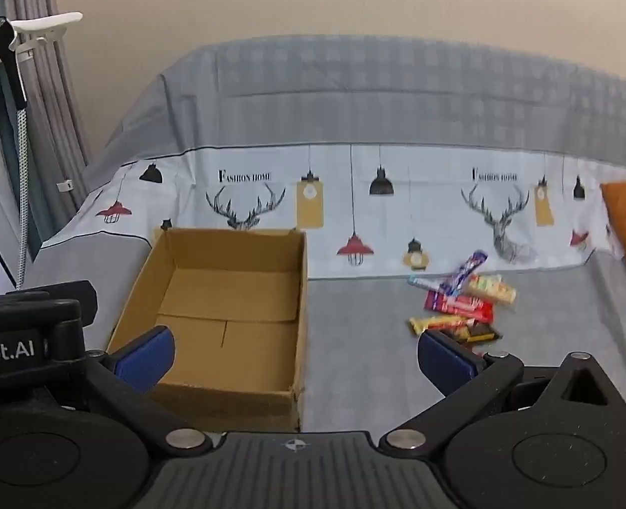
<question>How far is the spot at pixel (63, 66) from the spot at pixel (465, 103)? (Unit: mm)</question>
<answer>1206 millimeters.</answer>
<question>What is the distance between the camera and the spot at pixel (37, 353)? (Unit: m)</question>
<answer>0.077 meters.</answer>
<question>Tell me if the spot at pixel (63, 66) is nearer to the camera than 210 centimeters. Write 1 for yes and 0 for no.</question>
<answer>1</answer>
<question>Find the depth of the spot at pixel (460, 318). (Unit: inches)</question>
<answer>26.9 inches.</answer>
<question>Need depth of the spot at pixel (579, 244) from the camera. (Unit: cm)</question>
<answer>80.7 centimeters.</answer>
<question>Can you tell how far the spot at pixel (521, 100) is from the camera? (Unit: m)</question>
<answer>0.806 meters.</answer>
